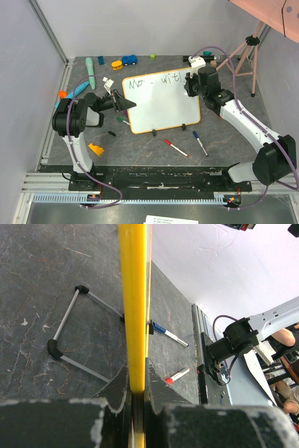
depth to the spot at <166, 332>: 49.5 centimeters
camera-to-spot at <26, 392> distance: 19.1 centimeters
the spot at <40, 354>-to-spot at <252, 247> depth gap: 51.0 centimeters
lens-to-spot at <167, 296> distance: 67.3 centimeters
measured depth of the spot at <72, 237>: 41.7 centimeters
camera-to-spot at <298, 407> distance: 259.7 centimeters
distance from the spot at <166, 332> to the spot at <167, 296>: 21.7 centimeters
